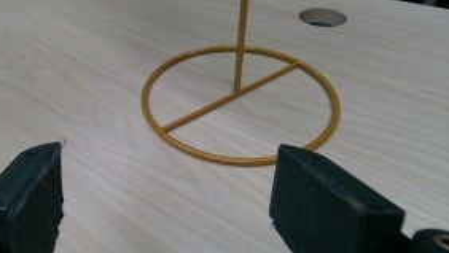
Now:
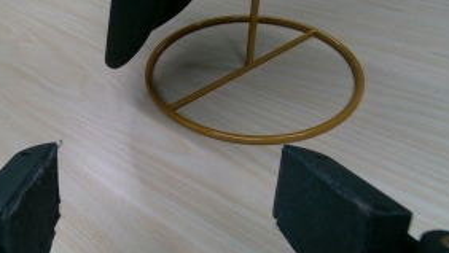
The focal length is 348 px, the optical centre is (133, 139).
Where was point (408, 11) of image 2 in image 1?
[397, 49]
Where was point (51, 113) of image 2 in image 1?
[65, 139]
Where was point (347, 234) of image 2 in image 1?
on the gripper
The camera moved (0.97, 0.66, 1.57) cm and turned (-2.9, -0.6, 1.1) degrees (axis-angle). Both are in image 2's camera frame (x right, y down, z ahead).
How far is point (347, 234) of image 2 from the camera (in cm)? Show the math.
Same point in image 1: it moves with the camera, so can't triangulate
Estimated depth ≈ 7.2 cm
